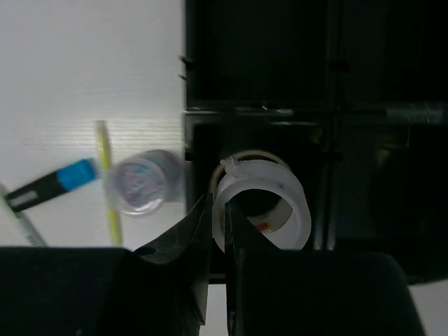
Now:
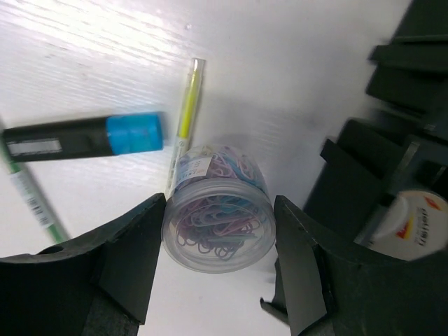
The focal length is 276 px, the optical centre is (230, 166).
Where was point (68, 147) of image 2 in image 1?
[41, 194]
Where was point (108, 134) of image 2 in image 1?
[59, 181]
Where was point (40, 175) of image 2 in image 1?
[32, 220]
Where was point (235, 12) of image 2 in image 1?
[109, 89]
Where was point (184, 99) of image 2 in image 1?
[99, 146]
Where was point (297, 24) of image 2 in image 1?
[145, 82]
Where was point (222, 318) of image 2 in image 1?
hidden
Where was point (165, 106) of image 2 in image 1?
[90, 154]
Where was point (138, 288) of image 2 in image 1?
on the gripper
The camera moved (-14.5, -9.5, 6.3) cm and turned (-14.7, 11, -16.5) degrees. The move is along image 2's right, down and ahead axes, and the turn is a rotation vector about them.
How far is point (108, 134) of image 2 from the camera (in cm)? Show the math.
In image 1: (59, 181)
Lens distortion: small
With the camera's turn undone = (59, 181) rotated by (14.7, -11, 16.5) degrees = (-21, 37)
Parallax in x = -21 − 108 = -129 px
Pixels from centre = -21 − 230 = -251 px
Depth = (focal length × move right − pixels from centre × move ahead) ÷ parallax = (276 × (-14.5) − (-251) × 6.3) ÷ (-129) = (-4002 − (-1581.3)) ÷ (-129) = -2420.7 ÷ (-129) = 18.8 cm
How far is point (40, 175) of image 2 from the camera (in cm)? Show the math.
In image 1: (32, 220)
Lens distortion: small
With the camera's turn undone = (32, 220) rotated by (14.7, -11, 16.5) degrees = (-63, 74)
Parallax in x = -63 − 40 = -103 px
Pixels from centre = -63 − 230 = -293 px
Depth = (focal length × move right − pixels from centre × move ahead) ÷ parallax = (276 × (-14.5) − (-293) × 6.3) ÷ (-103) = (-4002 − (-1845.9)) ÷ (-103) = -2156.1 ÷ (-103) = 20.9 cm
